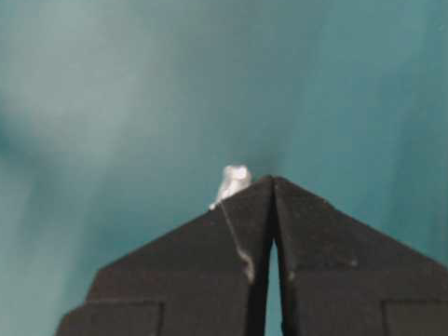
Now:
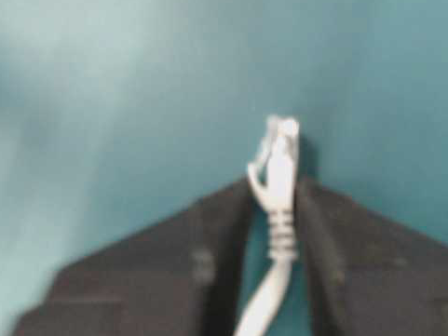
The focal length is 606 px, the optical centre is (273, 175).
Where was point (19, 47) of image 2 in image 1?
[34, 114]
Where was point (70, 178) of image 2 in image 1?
[71, 212]
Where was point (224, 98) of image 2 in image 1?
[192, 150]
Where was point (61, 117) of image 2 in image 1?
[66, 166]
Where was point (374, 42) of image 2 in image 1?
[305, 107]
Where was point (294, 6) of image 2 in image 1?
[245, 81]
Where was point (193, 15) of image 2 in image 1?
[168, 88]
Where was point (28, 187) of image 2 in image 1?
[39, 220]
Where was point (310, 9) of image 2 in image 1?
[257, 83]
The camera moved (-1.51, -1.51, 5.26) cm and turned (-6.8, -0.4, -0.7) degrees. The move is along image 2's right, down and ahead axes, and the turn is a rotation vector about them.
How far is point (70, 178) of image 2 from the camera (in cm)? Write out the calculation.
Match in image 1: (71, 212)
Lens distortion: small
Corrected for the turn = (71, 212) rotated by (6.8, 0.4, 0.7) degrees = (76, 138)
Disparity in y = 138 − 178 = -40 px
Pixels from centre = 138 − 175 = -37 px
Depth = (focal length × move down − pixels from centre × move ahead) ÷ disparity = (606 × (-1.51) − (-37) × 5.26) ÷ (-40) = (-915.06 − (-194.62)) ÷ (-40) = -720.44 ÷ (-40) = 18.0 cm
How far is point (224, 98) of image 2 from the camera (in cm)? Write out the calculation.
Match in image 1: (192, 150)
Lens distortion: small
Corrected for the turn = (192, 150) rotated by (6.8, 0.4, 0.7) degrees = (196, 76)
Disparity in x = 196 − 224 = -28 px
Pixels from centre = 196 − 273 = -77 px
Depth = (focal length × move right − pixels from centre × move ahead) ÷ disparity = (606 × (-1.51) − (-77) × 5.26) ÷ (-28) = (-915.06 − (-405.02)) ÷ (-28) = -510.04 ÷ (-28) = 18.2 cm
